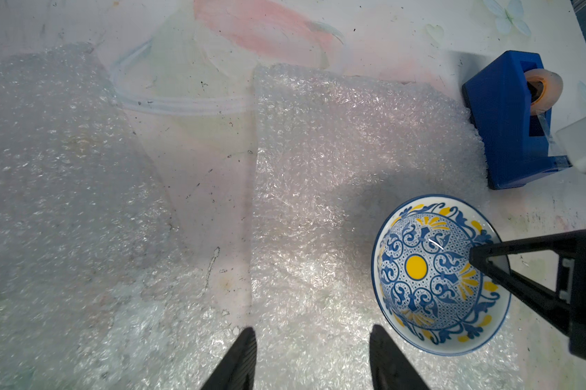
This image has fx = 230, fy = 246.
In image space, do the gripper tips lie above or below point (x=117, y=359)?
Above.
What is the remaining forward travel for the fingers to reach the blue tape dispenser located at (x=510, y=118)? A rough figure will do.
Approximately 0.23 meters.
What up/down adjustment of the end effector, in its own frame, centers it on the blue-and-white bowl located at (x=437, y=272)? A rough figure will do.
0.08 meters down.
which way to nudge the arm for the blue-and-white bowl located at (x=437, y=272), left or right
Right.
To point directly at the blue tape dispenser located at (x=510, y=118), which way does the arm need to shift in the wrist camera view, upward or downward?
Up.
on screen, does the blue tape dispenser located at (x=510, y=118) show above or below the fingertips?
Above.
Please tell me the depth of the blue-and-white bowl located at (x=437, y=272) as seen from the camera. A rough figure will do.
Approximately 0.23 meters.
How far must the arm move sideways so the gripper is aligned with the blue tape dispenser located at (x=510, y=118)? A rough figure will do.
0.24 meters to the right.
